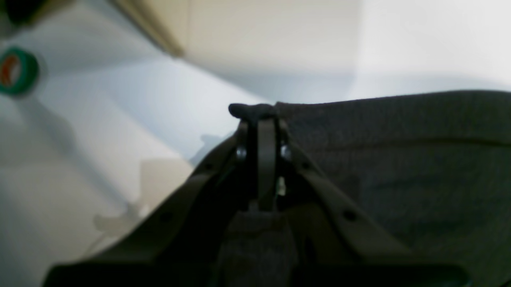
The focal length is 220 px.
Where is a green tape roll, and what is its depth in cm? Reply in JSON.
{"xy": [16, 71], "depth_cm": 22.3}
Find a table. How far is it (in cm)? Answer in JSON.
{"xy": [120, 131], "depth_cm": 21.9}
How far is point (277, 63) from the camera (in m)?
0.205
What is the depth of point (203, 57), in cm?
21.2
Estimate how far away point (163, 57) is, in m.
0.217
